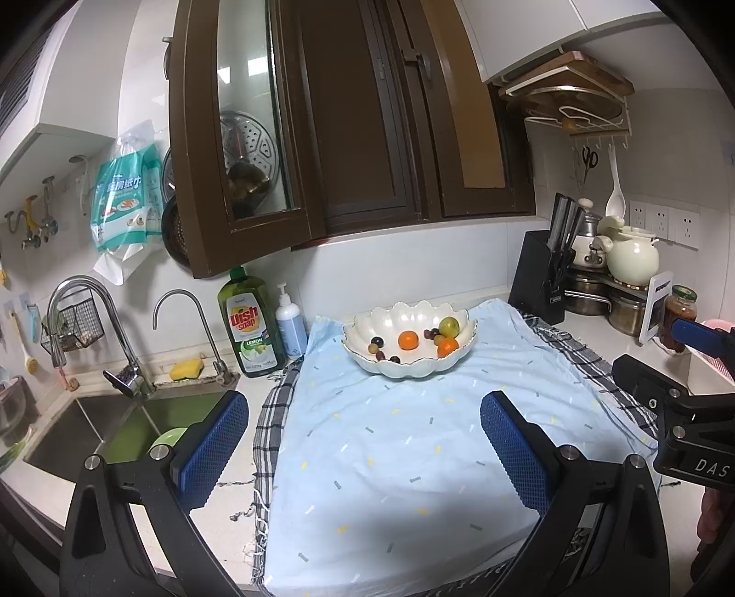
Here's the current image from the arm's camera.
> Between point (395, 89) and point (251, 402), which is nearer the lens?
Point (251, 402).
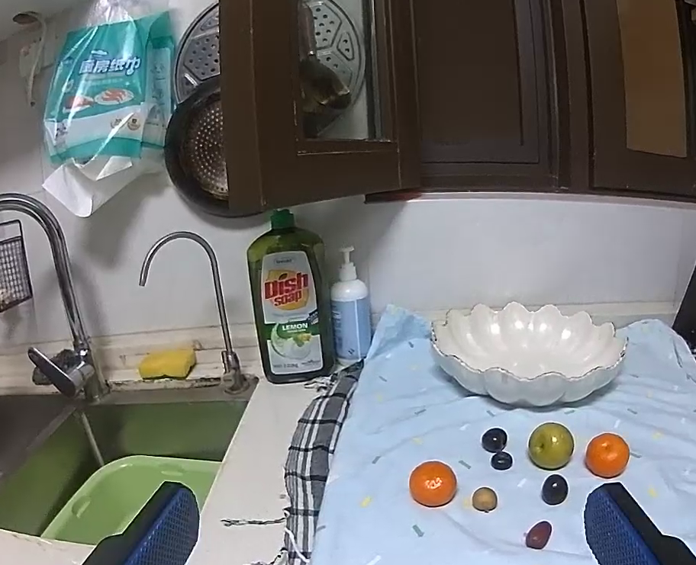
> Between point (64, 333) and point (55, 479), which is nearer the lens?
Point (55, 479).
